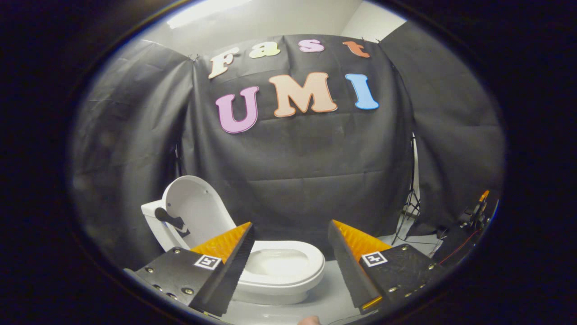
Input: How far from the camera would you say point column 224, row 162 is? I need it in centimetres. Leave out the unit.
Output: 83.7
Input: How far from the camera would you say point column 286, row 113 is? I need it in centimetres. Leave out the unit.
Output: 77.3
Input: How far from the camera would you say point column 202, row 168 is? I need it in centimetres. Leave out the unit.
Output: 83.9
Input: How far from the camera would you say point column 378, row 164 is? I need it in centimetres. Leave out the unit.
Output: 75.4
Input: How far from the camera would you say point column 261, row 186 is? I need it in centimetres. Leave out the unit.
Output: 81.9
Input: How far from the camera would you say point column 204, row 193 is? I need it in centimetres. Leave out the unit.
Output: 56.4
